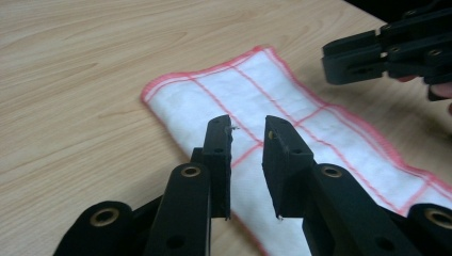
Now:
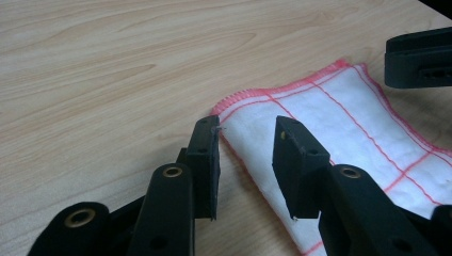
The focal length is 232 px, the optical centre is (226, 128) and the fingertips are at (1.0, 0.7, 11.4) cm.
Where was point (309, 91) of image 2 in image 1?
[226, 71]
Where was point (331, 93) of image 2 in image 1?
[243, 71]
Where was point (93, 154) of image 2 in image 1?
[43, 132]
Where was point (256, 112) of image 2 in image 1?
[175, 88]
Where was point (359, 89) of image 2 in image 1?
[268, 66]
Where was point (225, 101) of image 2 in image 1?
[151, 83]
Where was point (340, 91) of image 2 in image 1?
[253, 69]
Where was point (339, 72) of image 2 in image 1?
[252, 55]
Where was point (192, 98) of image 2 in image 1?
[128, 85]
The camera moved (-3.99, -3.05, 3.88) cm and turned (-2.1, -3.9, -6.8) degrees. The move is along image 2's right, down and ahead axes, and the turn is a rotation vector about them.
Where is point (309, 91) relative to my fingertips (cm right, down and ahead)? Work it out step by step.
In image 1: (226, 71)
Lens distortion: small
Without the rotation = (226, 71) rotated by (2.1, 3.9, 6.8) degrees = (249, 63)
Shift in x = 249 - 309 = -60 px
Pixels from centre = 249 - 226 = 23 px
Depth = (focal length × move right - pixels from centre × move ahead) / shift = (232 × (-3.99) - 23 × 3.88) / (-60) = (-925.68 - 89.24) / (-60) = -1014.92 / (-60) = 16.9 cm
Right of the camera = (x - centre x) × depth / focal length = (309 - 226) × 16.9 / 232 = 6.0 cm
Down from the camera = (y - centre y) × depth / focal length = (91 - 128) × 16.9 / 232 = -2.7 cm
From the fingertips = (right, down, depth) - fingertips = (6.0, -2.7, 16.9) - (1.0, 0.7, 11.4) = (5.0, -3.4, 5.5) cm
Between the fingers? no
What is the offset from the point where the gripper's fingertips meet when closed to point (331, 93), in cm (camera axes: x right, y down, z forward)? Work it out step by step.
In image 1: (243, 71)
Lens distortion: small
Without the rotation = (243, 71) rotated by (2.1, 3.9, 6.8) degrees = (266, 65)
Shift in x = 266 - 331 = -65 px
Pixels from centre = 266 - 226 = 40 px
Depth = (focal length × move right - pixels from centre × move ahead) / shift = (232 × (-3.99) - 40 × 3.88) / (-65) = (-925.68 - 155.2) / (-65) = -1080.88 / (-65) = 16.6 cm
Right of the camera = (x - centre x) × depth / focal length = (331 - 226) × 16.6 / 232 = 7.5 cm
Down from the camera = (y - centre y) × depth / focal length = (93 - 128) × 16.6 / 232 = -2.5 cm
From the fingertips = (right, down, depth) - fingertips = (7.5, -2.5, 16.6) - (1.0, 0.7, 11.4) = (6.5, -3.2, 5.2) cm
Between the fingers? no
